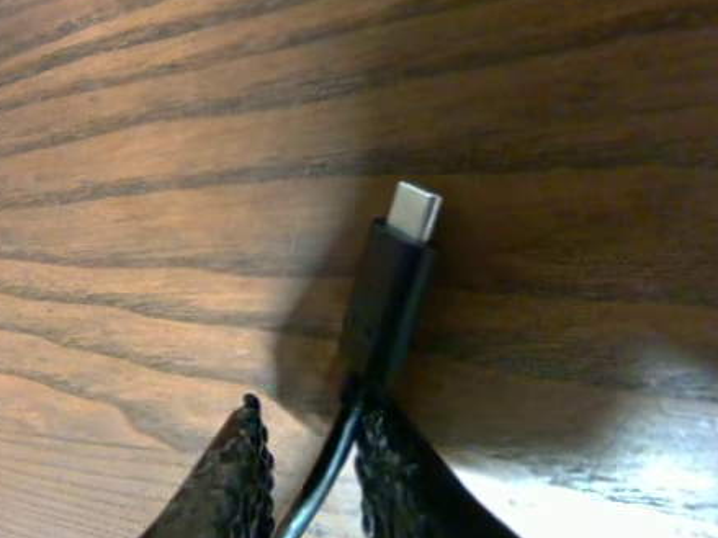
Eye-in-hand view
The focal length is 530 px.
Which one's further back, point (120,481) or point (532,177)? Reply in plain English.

Point (120,481).

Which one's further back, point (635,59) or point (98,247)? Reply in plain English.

Point (98,247).

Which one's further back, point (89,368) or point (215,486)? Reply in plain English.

Point (89,368).

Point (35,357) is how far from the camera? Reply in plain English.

Point (35,357) sits about 12.9 centimetres away.

